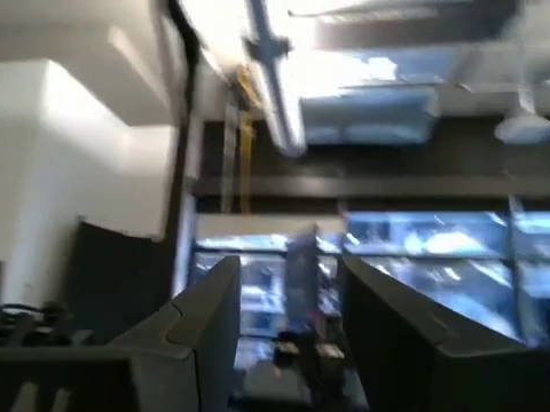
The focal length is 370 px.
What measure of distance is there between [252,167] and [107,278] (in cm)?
210.2

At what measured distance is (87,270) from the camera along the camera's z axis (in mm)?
3576

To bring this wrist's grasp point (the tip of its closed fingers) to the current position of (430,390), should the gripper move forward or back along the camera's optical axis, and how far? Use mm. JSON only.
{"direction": "back", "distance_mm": 48}

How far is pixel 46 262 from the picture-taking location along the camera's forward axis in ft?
11.061

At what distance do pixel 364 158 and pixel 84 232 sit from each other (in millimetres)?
3182

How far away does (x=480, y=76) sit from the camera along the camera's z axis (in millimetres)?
3590

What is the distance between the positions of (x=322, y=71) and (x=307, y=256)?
1.878 m

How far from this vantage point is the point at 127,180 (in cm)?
455.9

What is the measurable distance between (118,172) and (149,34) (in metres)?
1.686

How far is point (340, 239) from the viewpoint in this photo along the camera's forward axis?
4.386 meters

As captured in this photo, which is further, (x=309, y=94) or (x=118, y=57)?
(x=118, y=57)

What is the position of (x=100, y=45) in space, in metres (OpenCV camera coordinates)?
(-1.677, -1.545, 3.482)

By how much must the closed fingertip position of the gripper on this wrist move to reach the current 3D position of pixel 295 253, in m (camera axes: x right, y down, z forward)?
(0.076, 0.175, 1.426)

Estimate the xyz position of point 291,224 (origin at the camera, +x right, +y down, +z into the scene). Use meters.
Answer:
(0.195, 0.228, 4.524)

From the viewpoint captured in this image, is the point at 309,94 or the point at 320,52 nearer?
the point at 320,52

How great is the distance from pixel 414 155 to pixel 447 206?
0.683m

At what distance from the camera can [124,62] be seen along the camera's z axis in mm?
3696

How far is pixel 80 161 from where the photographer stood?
3.860 meters

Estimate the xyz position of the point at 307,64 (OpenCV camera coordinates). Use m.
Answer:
(0.235, -1.032, 2.736)

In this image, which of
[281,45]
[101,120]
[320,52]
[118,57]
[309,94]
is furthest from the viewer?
[101,120]

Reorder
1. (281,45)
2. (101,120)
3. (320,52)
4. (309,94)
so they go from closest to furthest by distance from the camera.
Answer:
(281,45) → (320,52) → (309,94) → (101,120)

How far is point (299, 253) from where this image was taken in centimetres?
148.0

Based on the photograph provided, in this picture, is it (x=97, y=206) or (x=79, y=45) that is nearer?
(x=79, y=45)

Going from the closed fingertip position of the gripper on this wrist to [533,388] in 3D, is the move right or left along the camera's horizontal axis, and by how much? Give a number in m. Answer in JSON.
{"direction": "right", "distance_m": 0.024}

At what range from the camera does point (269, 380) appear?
1.303m

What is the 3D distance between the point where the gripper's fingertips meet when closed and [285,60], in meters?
2.110

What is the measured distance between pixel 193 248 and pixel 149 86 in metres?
2.012
